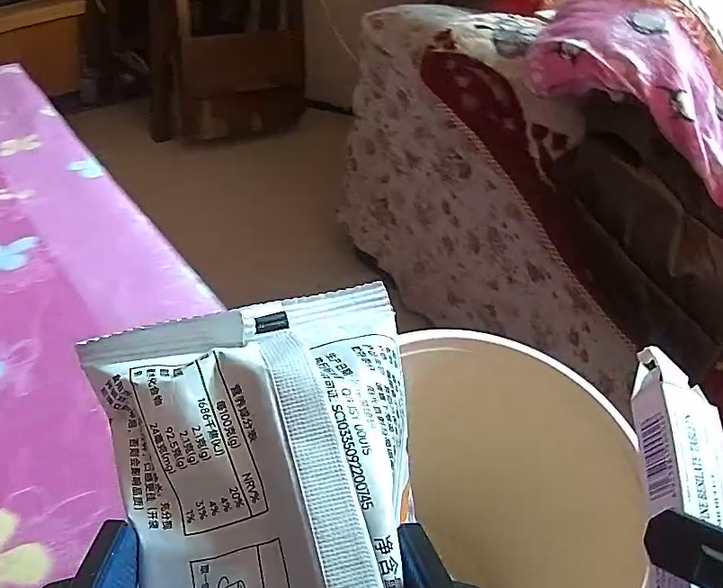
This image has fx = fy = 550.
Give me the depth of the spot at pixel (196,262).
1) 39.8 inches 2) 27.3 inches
1)
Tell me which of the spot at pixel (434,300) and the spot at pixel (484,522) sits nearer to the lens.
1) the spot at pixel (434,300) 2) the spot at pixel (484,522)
2)
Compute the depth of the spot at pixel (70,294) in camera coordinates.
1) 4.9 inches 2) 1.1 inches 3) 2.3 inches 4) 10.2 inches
4)
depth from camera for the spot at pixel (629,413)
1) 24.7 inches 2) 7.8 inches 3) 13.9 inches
1)
